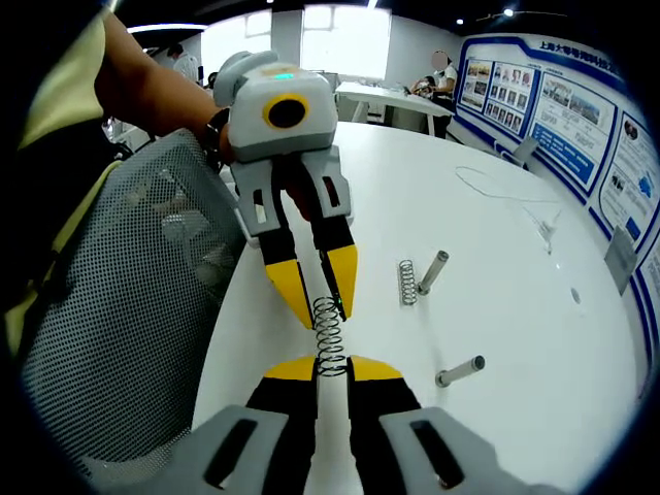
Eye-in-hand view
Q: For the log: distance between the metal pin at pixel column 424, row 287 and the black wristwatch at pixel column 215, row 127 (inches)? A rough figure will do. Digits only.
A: 11
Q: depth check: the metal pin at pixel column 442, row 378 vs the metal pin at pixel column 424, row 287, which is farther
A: metal pin at pixel column 424, row 287
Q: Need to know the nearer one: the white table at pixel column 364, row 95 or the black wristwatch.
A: black wristwatch
